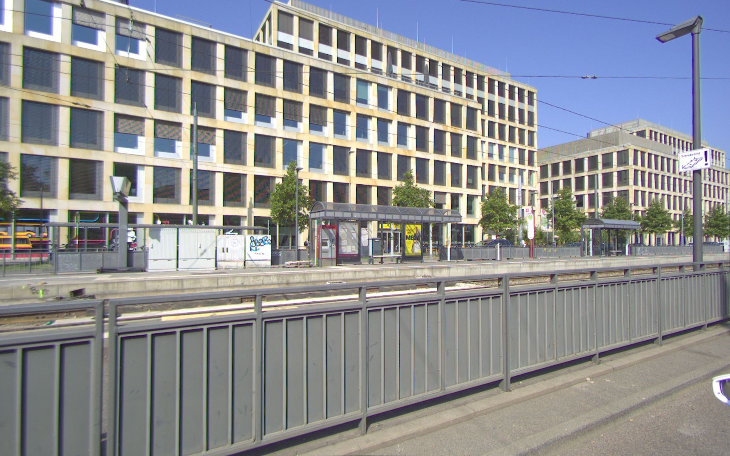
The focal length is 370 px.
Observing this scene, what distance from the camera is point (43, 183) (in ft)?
89.7

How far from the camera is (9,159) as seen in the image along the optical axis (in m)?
26.0

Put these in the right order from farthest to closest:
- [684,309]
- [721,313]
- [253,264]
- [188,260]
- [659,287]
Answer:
[253,264]
[188,260]
[721,313]
[684,309]
[659,287]

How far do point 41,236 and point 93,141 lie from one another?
767 centimetres

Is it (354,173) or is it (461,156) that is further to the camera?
(461,156)

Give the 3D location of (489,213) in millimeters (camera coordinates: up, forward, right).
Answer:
(1899, 42353, 13713)

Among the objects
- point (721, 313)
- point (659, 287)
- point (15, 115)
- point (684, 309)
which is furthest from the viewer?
point (15, 115)

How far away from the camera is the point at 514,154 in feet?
231

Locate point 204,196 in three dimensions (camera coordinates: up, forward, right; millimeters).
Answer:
(2868, 32706, -14287)

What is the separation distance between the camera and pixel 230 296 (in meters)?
9.98

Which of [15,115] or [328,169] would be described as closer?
[15,115]

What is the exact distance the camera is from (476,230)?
49.8m

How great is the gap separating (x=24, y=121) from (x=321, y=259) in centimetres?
2537

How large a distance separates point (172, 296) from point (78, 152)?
25.0 meters

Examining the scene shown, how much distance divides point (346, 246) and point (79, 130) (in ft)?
78.3

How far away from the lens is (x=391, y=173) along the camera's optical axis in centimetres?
4282

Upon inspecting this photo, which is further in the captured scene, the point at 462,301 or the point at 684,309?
the point at 462,301

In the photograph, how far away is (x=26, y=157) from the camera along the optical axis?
1055 inches

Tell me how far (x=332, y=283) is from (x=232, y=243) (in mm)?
5823

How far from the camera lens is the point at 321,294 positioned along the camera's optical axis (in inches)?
444

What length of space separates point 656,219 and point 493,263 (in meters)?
57.4

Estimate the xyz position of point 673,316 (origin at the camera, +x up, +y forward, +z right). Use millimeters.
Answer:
(-1094, 4952, 4043)

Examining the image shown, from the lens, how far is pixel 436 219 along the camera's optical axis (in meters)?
22.5
